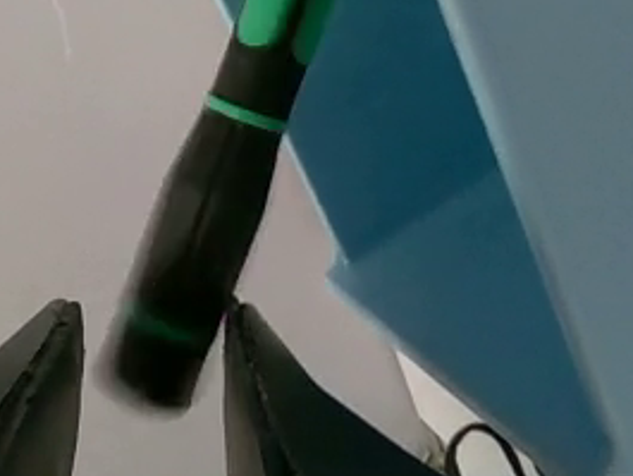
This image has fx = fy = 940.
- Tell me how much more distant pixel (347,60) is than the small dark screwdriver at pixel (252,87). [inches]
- 1.8 inches
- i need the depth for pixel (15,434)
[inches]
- 3.7 inches
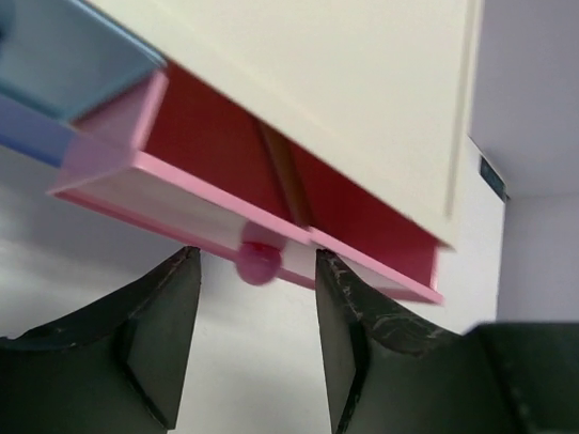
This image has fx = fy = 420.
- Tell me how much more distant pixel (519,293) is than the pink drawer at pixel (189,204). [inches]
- 22.7 inches
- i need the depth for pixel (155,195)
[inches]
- 4.7 inches
